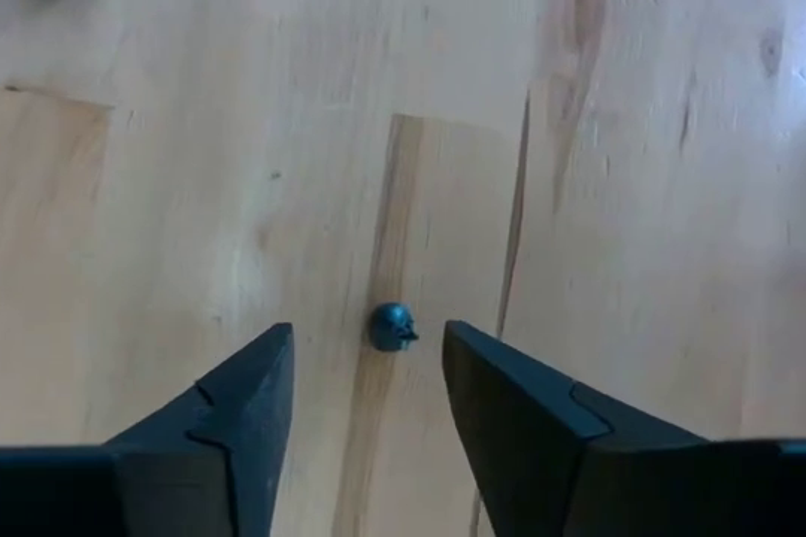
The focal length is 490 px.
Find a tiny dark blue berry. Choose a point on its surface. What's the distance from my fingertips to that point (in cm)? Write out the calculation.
Where the fingertips would meet: pixel (380, 347), depth ≈ 10.9 cm
Tiny dark blue berry: pixel (391, 324), depth ≈ 14.7 cm
Ahead = object depth − fingertip depth = 14.7 − 10.9 = 3.8 cm
Right of the fingertips ≈ 0.7 cm
Down from the fingertips ≈ -0.1 cm
Straight-line distance = √(ahead² + right² + down²) = √(3.8² + 0.7² + (-0.1)²) = 3.9 cm
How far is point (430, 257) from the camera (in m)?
0.156
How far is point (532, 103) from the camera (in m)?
0.160
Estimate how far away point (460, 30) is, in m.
0.159
